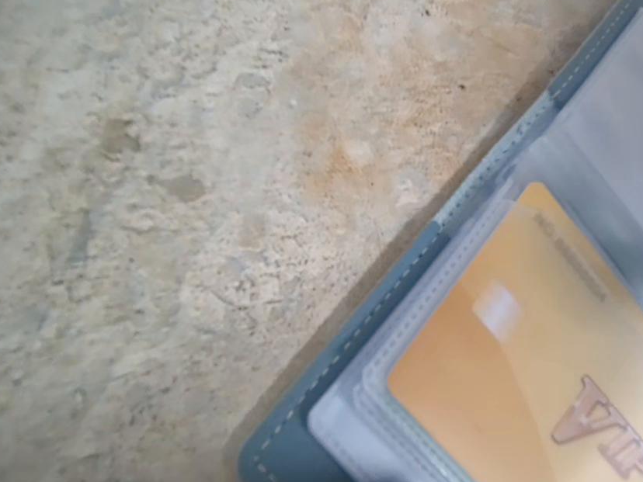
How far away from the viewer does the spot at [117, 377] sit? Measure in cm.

9.3 cm.

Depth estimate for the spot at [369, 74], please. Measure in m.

0.113 m.

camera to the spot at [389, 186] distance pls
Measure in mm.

111 mm.

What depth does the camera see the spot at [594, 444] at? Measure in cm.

10.8 cm.

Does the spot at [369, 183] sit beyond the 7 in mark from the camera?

No.

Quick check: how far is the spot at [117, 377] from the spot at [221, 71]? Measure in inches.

2.1 in.

